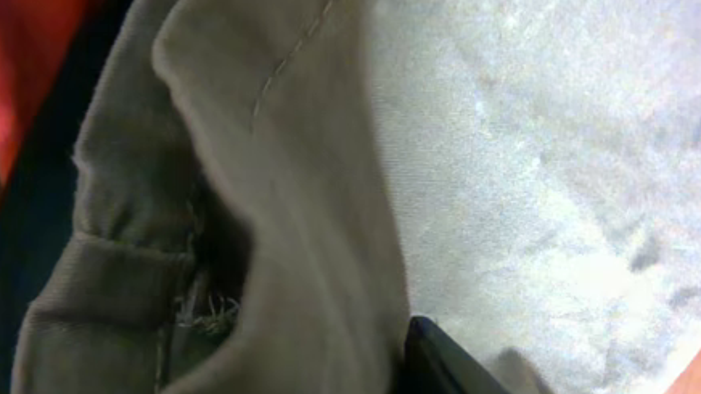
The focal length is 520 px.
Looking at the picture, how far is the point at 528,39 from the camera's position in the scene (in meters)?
0.165

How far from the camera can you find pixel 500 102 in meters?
0.168

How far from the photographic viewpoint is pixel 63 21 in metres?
0.106

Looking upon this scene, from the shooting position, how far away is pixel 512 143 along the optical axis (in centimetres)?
17.5

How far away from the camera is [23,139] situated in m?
0.110

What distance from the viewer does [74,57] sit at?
0.109 m

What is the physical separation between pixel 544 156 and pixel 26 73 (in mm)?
157

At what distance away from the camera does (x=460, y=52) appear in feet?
0.507

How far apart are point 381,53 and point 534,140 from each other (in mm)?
67

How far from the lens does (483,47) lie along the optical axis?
0.158 m

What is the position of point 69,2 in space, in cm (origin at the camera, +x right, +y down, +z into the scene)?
(-6.2, -4.3, 10.6)

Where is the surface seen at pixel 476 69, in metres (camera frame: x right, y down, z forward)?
(0.037, -0.038, 0.159)

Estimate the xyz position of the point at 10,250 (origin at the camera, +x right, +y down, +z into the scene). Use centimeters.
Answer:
(-7.7, 1.2, 11.0)

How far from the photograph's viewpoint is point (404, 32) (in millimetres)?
143
